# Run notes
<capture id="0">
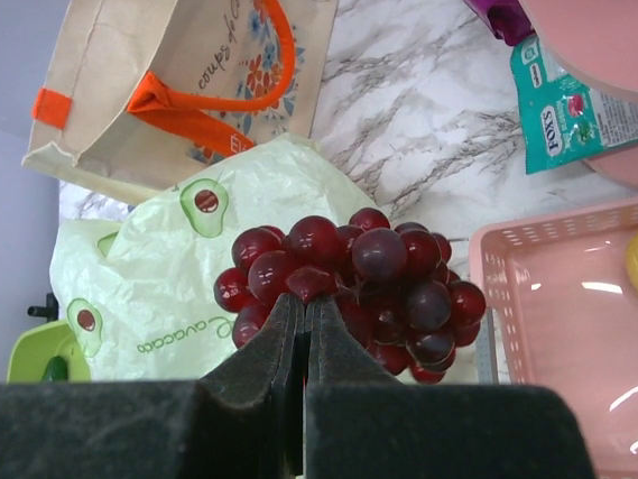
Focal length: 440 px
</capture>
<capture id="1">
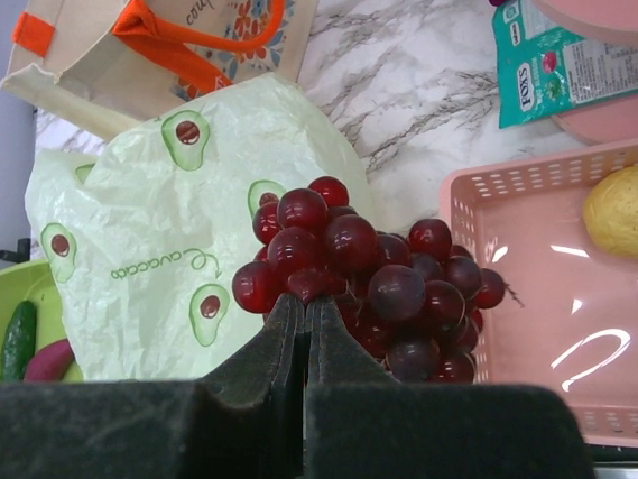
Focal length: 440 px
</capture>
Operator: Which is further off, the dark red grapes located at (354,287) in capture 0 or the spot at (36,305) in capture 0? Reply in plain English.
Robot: The spot at (36,305) in capture 0 is deeper.
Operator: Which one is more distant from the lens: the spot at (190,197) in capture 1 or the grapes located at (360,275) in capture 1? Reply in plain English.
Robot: The spot at (190,197) in capture 1 is more distant.
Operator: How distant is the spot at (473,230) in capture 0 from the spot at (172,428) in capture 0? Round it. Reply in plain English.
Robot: Straight line: 17 inches.
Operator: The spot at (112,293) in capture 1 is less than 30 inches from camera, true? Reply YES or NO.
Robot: YES
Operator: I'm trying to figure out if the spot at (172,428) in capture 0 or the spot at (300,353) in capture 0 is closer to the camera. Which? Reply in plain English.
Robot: It looks like the spot at (172,428) in capture 0 is nearer.
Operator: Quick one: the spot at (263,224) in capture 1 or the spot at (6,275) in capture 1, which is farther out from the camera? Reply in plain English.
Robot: The spot at (6,275) in capture 1 sits farther back.
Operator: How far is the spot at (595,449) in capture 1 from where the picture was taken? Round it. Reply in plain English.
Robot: Approximately 14 inches.
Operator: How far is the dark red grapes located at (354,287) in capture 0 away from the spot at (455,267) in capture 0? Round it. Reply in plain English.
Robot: I get 12 inches.
